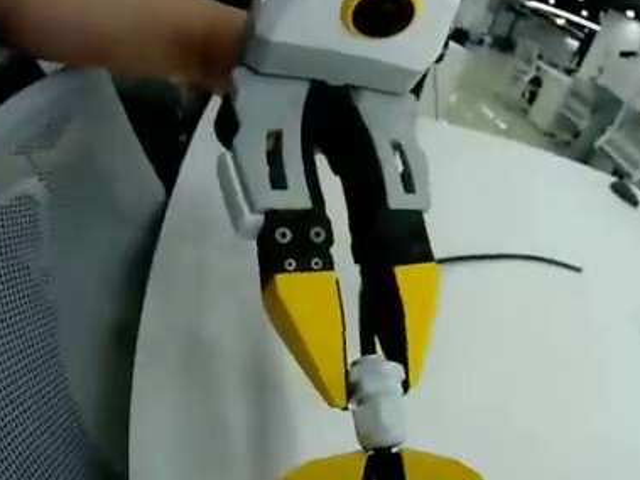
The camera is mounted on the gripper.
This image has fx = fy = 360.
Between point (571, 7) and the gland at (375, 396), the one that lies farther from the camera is point (571, 7).
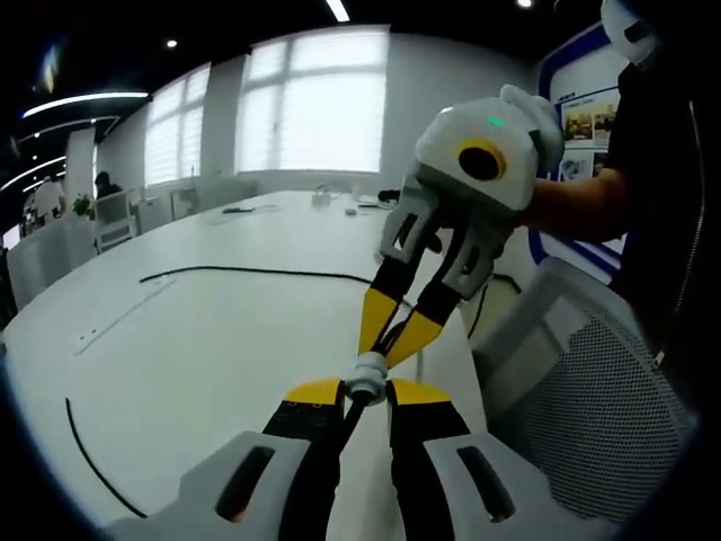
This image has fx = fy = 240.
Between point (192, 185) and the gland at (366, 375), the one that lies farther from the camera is point (192, 185).
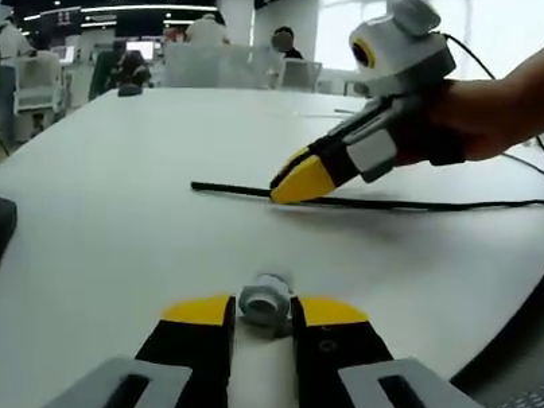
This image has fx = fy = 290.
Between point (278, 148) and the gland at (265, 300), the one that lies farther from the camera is point (278, 148).
